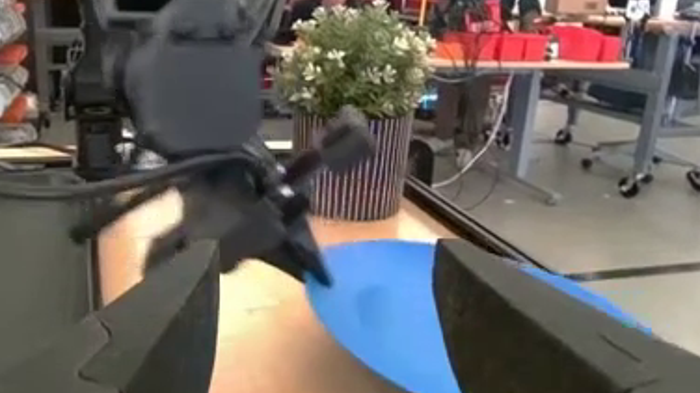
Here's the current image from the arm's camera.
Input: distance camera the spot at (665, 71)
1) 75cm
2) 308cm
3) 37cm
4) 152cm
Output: 2)
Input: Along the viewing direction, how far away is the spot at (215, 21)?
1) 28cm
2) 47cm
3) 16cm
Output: 1)
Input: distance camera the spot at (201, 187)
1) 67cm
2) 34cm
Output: 2)
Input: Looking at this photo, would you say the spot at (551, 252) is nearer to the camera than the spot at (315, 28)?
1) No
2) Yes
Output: 1)
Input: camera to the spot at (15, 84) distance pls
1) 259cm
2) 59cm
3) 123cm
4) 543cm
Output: 1)
